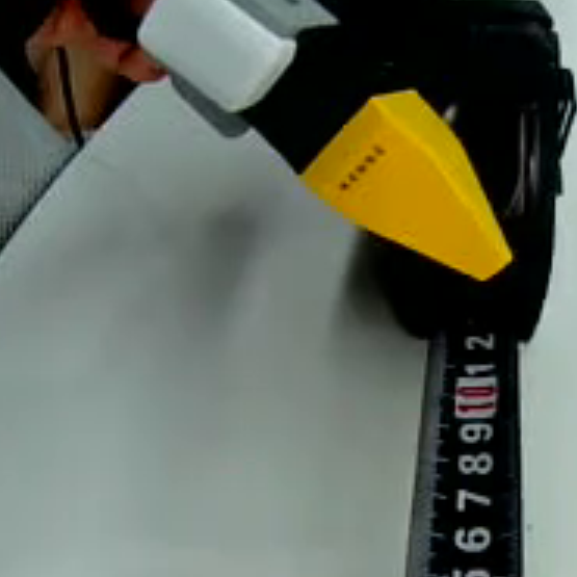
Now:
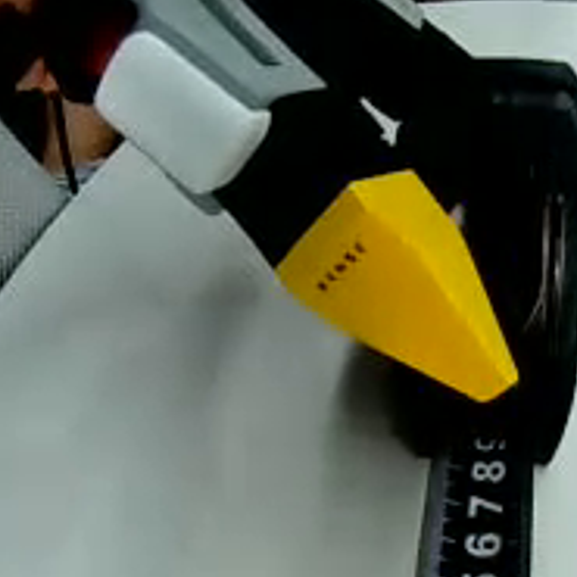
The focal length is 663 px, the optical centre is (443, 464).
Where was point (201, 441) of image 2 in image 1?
[214, 348]
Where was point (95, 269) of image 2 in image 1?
[104, 211]
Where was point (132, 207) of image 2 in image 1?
[140, 152]
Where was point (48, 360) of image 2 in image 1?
[63, 291]
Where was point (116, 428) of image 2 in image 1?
[133, 344]
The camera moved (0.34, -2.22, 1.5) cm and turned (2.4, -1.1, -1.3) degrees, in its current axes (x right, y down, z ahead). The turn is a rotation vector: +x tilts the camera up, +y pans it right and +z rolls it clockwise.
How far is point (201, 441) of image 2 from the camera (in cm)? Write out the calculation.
Match in image 1: (214, 348)
Lens distortion: too large to triangulate
Estimated depth ≈ 18.0 cm
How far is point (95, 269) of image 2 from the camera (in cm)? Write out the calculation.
Match in image 1: (104, 211)
Lens distortion: too large to triangulate
Estimated depth ≈ 23.8 cm
